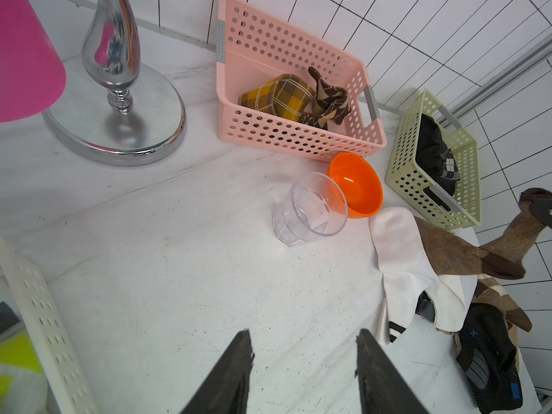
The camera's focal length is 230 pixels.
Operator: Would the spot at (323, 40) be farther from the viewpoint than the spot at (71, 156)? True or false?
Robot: true
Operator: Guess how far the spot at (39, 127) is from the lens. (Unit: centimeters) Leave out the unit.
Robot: 28
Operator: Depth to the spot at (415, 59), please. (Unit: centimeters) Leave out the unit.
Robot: 52
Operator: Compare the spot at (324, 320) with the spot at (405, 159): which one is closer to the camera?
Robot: spot at (324, 320)
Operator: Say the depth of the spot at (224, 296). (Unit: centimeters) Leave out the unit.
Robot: 29
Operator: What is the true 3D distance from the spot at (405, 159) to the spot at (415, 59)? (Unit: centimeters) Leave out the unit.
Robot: 25
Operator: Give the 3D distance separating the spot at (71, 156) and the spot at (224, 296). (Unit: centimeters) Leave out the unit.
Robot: 23
